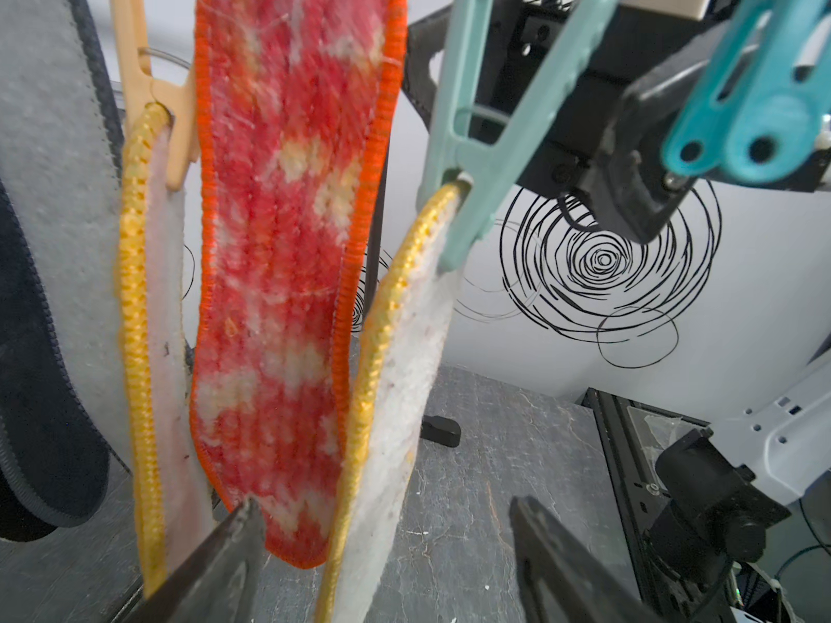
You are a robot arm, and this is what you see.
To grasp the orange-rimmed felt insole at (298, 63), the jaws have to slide left.
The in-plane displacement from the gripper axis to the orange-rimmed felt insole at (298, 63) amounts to 2.4 centimeters to the left and 10.3 centimeters up.
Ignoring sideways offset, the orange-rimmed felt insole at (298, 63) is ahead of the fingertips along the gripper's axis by 5.2 centimeters.
